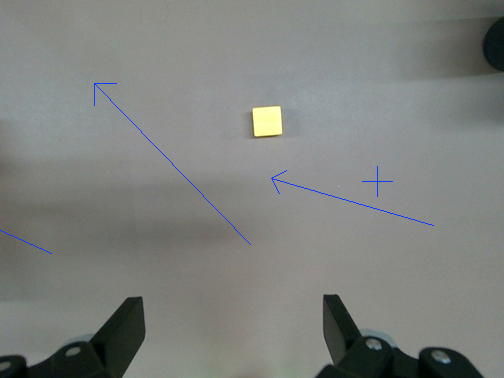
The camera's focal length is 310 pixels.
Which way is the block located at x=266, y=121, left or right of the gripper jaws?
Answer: right
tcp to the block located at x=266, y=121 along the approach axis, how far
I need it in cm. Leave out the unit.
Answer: 39.8
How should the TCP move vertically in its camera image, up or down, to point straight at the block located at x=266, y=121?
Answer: up
